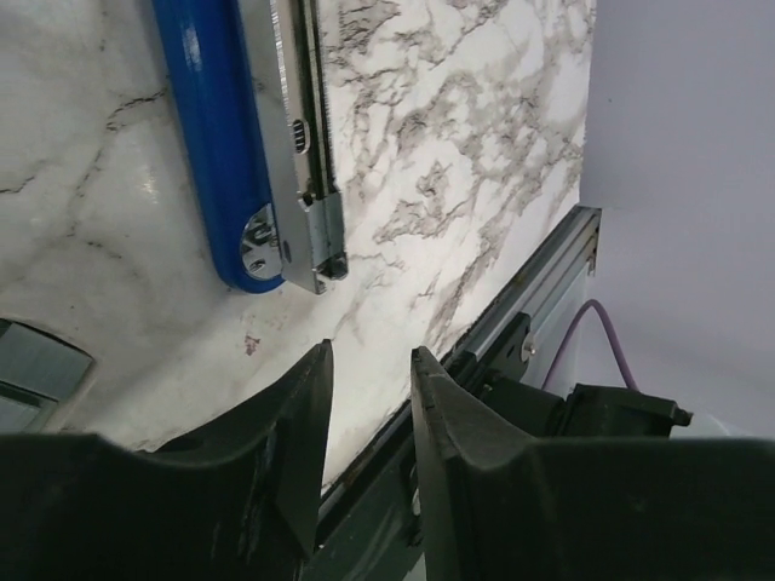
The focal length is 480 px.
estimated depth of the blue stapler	13.3 cm
